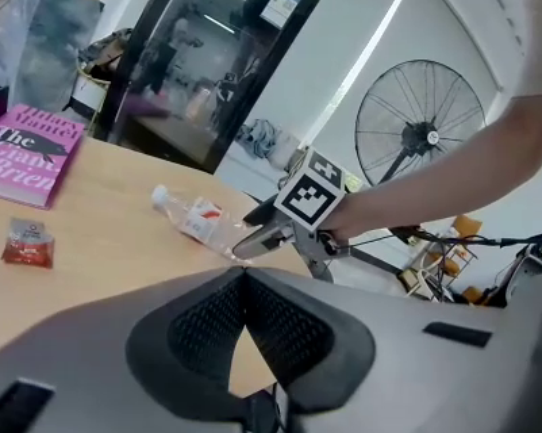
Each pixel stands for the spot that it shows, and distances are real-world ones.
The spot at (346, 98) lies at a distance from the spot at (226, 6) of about 130 cm.
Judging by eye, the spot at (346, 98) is 136 cm from the camera.
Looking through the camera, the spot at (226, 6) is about 33 cm away.
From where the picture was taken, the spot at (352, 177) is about 176 cm away.
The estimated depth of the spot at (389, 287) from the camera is 195 cm.
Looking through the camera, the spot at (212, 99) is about 48 cm away.
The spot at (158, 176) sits 42 cm from the camera.
